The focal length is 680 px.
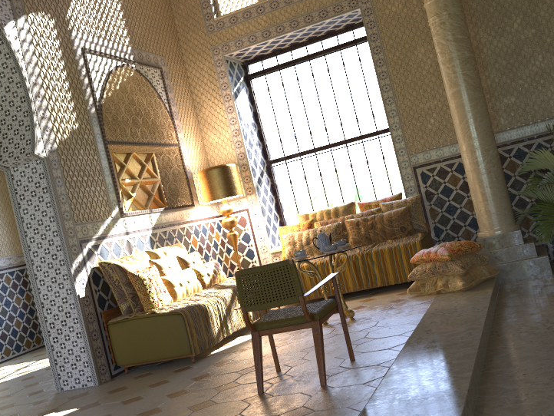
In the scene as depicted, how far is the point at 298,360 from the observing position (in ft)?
25.0

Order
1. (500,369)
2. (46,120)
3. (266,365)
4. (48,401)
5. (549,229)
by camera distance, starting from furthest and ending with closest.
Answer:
(549,229)
(46,120)
(48,401)
(266,365)
(500,369)

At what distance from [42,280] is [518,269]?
704 cm

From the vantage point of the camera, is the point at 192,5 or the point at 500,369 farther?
the point at 192,5

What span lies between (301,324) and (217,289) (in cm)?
411

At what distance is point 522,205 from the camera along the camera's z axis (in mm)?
11695

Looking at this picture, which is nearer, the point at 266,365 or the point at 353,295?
the point at 266,365

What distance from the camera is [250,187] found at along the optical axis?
1337 centimetres

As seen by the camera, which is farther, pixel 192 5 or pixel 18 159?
pixel 192 5

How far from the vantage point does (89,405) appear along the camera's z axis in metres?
7.81

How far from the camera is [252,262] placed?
530 inches

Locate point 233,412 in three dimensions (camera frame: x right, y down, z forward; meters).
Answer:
(-0.39, 1.83, 6.07)

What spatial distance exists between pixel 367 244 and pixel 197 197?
10.9 feet

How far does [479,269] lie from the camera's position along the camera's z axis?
10.0 metres

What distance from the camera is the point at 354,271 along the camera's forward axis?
11.4 meters

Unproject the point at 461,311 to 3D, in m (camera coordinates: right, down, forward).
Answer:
(2.23, 1.25, 8.26)

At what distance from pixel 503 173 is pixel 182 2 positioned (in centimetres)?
702

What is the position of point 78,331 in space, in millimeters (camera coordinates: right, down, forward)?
(-2633, 1645, 8937)

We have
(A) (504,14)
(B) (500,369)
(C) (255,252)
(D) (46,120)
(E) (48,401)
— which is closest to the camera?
(B) (500,369)

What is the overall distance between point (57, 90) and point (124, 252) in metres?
2.54

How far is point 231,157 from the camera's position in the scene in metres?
13.5

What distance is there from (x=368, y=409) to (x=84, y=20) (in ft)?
26.0

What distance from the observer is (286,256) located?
1238cm
